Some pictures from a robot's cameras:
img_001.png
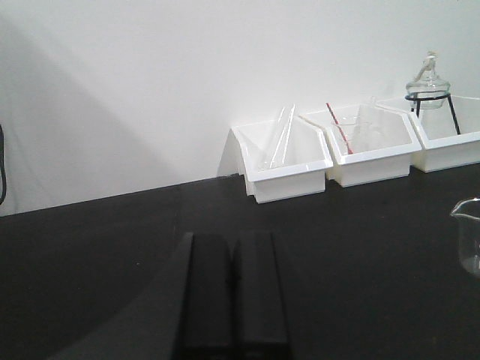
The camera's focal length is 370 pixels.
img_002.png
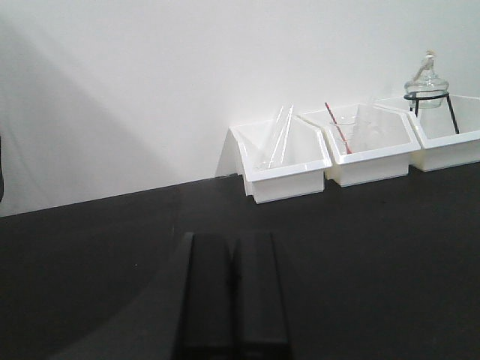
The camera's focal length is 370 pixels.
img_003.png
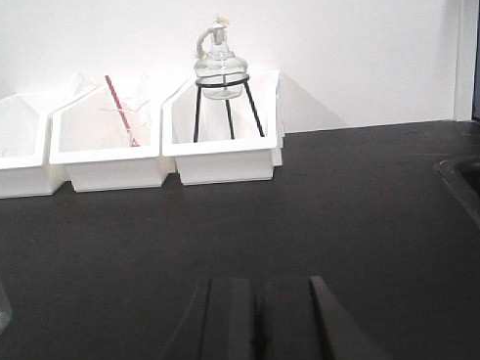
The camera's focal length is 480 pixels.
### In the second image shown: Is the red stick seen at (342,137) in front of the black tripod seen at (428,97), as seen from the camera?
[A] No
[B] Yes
[A]

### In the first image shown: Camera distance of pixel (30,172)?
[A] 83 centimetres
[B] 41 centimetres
[A]

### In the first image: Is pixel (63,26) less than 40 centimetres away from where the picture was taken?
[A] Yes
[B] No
[B]

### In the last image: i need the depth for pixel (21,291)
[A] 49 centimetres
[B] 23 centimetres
[A]

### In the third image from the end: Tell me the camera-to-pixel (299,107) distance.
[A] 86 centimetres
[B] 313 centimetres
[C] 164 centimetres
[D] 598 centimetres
[A]

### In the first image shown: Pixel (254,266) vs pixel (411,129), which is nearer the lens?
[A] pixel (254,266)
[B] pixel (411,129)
[A]

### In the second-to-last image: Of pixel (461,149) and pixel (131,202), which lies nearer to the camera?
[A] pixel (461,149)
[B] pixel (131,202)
[A]

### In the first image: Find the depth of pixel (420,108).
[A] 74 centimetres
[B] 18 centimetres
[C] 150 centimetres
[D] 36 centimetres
[A]

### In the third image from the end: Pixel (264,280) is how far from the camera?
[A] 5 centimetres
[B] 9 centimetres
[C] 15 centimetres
[B]

